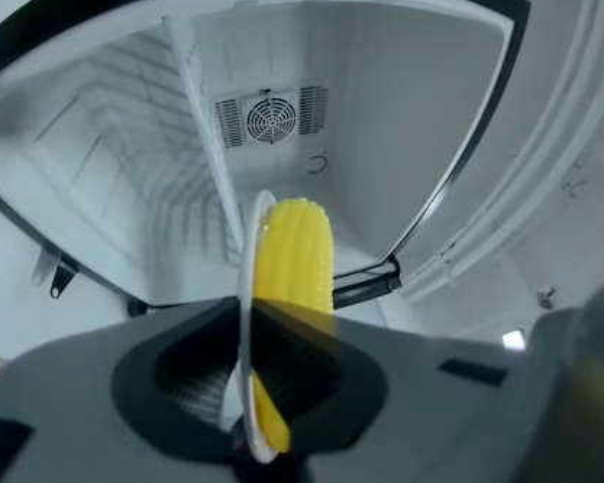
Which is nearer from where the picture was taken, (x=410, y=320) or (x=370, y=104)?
(x=370, y=104)

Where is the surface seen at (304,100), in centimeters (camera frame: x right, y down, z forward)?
(1.3, -21.5, 29.6)

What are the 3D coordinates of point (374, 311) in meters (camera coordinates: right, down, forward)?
(0.920, 0.892, 2.839)

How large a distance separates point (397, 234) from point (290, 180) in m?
0.232

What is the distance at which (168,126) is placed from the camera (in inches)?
9.92

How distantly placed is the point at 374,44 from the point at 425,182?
182 mm

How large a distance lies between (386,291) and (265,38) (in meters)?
0.439

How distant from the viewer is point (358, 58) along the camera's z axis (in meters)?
0.245

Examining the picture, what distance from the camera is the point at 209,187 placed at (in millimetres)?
389

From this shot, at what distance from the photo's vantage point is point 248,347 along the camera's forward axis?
0.114 metres

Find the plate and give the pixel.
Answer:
(249, 301)

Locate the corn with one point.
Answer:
(296, 253)

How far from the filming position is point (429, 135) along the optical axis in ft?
0.696

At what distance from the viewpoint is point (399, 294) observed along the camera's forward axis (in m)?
2.959

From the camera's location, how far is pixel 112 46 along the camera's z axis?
127 mm

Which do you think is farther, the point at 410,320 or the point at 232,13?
the point at 410,320

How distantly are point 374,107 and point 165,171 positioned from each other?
35.5cm

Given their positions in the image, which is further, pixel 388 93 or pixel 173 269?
pixel 173 269

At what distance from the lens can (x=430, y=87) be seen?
180mm
